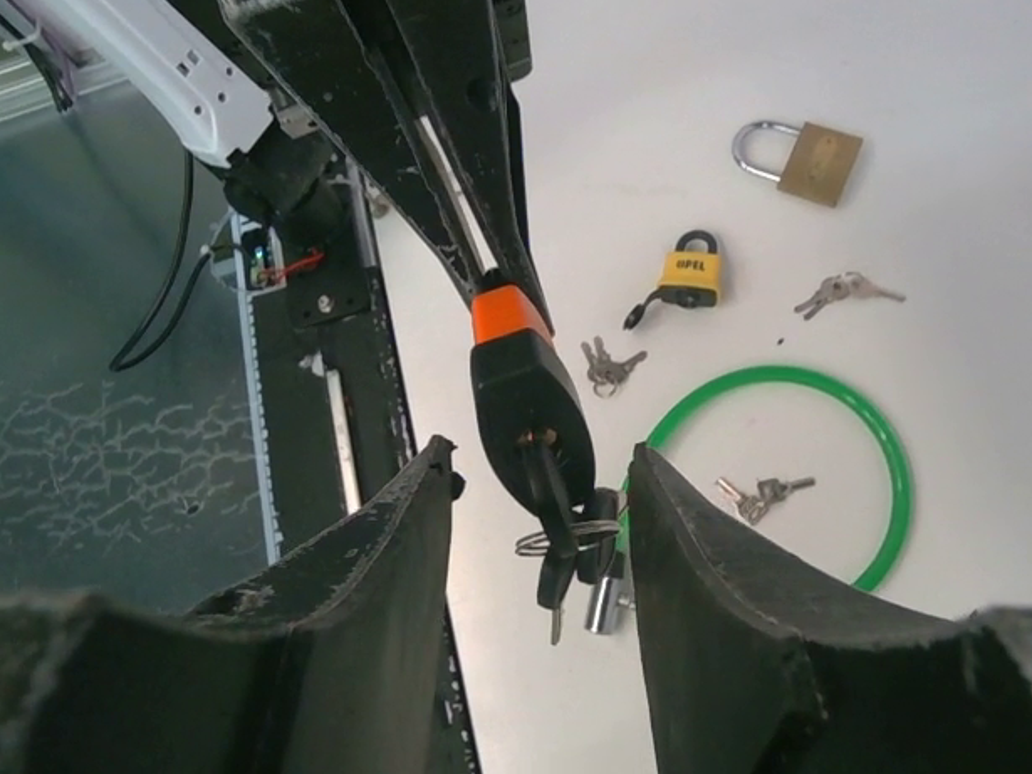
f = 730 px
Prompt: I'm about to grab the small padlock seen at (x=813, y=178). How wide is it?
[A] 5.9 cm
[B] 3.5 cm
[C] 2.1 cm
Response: A

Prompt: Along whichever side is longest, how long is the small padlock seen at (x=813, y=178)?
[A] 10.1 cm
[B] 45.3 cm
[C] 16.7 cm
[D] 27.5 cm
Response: A

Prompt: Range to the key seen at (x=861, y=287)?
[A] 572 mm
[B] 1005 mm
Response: A

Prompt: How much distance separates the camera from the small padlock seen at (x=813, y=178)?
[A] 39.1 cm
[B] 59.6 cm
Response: B

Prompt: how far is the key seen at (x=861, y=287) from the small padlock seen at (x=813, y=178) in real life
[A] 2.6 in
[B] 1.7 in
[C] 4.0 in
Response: C

